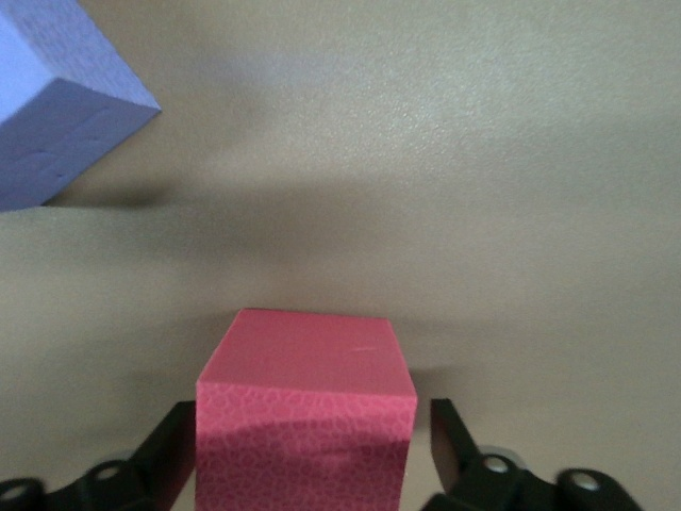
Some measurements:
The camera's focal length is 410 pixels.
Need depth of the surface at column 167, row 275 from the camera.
About 16.3 cm

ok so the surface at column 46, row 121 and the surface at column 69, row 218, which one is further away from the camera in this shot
The surface at column 69, row 218

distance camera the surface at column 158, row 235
About 15.9 cm

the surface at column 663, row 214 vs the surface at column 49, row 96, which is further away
The surface at column 663, row 214

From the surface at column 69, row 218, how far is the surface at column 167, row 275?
About 4.2 cm

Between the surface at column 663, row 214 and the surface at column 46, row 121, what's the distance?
About 21.2 cm

